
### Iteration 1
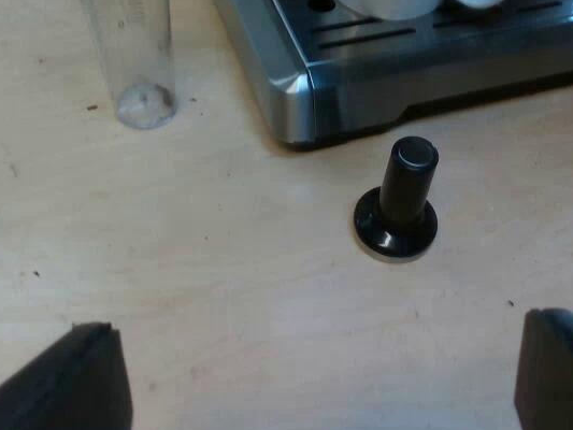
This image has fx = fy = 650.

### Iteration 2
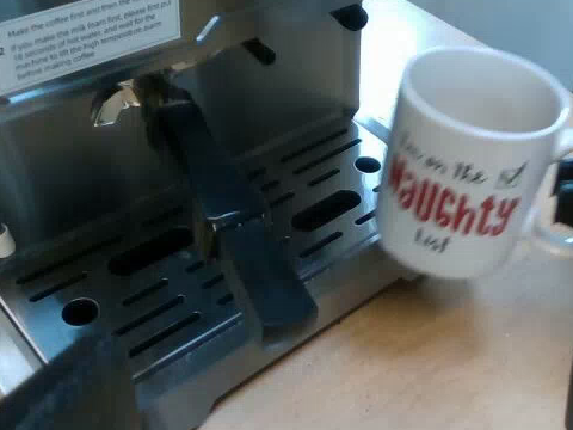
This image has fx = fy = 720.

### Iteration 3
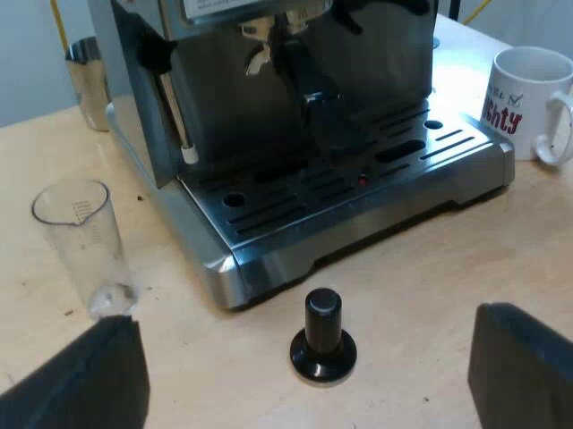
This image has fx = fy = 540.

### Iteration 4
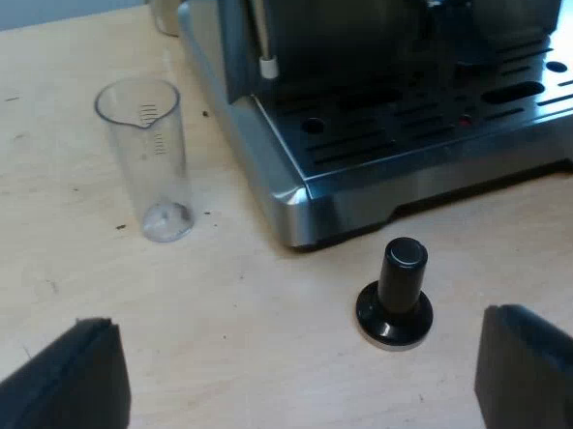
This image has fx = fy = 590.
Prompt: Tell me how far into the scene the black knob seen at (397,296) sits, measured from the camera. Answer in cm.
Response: 35.1 centimetres

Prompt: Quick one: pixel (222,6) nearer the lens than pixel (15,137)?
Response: Yep

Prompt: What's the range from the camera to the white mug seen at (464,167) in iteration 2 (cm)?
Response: 33.8 centimetres

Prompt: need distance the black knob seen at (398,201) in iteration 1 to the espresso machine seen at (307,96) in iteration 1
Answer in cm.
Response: 8.7 centimetres

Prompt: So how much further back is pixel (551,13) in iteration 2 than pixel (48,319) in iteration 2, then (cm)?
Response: 102.3 centimetres

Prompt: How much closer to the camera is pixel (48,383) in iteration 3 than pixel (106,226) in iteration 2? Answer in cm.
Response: 36.0 centimetres

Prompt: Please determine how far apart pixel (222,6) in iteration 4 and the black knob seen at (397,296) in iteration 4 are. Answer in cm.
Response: 24.0 centimetres

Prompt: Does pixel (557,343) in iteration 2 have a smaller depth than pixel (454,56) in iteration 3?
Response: Yep

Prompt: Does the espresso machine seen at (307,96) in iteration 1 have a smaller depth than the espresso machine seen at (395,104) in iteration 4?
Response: Yep

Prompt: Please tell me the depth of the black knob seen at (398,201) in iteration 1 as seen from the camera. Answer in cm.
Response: 35.0 centimetres

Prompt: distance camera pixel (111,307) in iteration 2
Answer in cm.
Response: 40.3 centimetres

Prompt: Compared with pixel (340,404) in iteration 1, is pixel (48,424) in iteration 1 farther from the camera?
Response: Nope

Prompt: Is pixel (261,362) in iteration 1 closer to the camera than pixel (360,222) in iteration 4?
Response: Yep

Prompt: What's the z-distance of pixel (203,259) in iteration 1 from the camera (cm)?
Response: 37.0 centimetres

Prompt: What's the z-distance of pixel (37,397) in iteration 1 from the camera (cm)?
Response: 8.9 centimetres

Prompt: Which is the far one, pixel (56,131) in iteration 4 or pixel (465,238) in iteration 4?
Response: Pixel (56,131) in iteration 4

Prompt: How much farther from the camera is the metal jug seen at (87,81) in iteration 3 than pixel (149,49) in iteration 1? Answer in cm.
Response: 23.6 centimetres

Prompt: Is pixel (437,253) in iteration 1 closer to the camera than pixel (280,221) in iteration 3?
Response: Yep

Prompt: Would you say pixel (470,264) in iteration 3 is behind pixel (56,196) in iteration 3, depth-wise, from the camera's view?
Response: Yep

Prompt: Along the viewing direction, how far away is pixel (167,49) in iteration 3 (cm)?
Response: 40.2 centimetres

